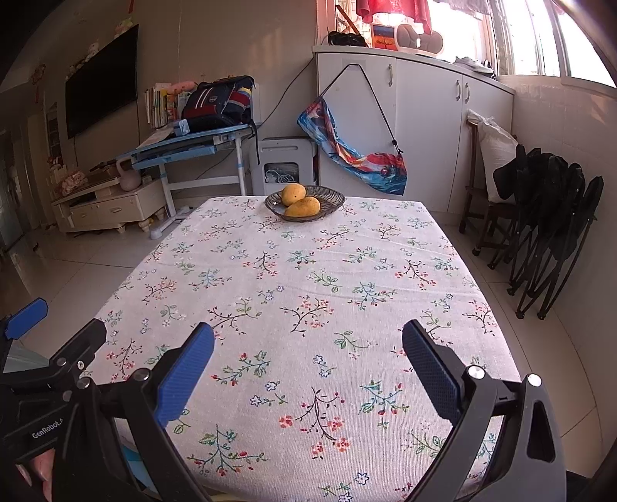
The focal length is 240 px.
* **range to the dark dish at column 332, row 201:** 0.446 m
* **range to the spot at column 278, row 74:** 1.087 m
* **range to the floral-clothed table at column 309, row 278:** 0.282 m
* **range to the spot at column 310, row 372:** 0.180 m
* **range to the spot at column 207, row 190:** 1.536 m
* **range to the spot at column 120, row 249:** 1.202 m
